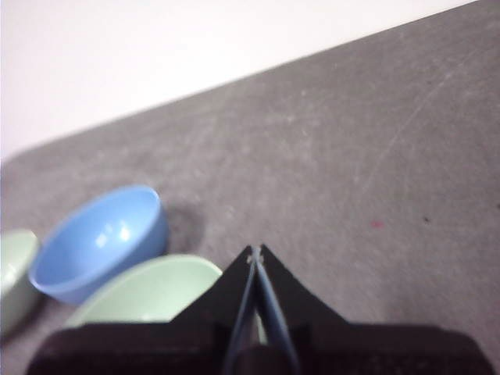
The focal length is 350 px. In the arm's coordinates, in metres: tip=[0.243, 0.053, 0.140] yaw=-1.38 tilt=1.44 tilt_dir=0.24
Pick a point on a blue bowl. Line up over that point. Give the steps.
Blue bowl: at (102, 241)
Spot straight below the gripper: below the picture
Error right in the picture ≈ -0.218 m
Error up in the picture ≈ 0.213 m
Picture right, in the arm's axes = (cos(yaw), sin(yaw)) = (cos(-1.38), sin(-1.38)) = (0.190, -0.982)
Picture up, in the arm's axes = (-sin(yaw), cos(yaw)) = (0.982, 0.190)
Move = error right * picture right + error up * picture up = -0.218 * (0.190, -0.982) + 0.213 * (0.982, 0.190) = (0.168, 0.255) m
Goal = tip + move = (0.243, 0.053) + (0.168, 0.255) = (0.411, 0.308) m
Length of the move = sqrt(0.168^2 + 0.255^2) = 0.305 m
Lined up before moving (within 0.02 m)? 0.305 >= 0.02, so no
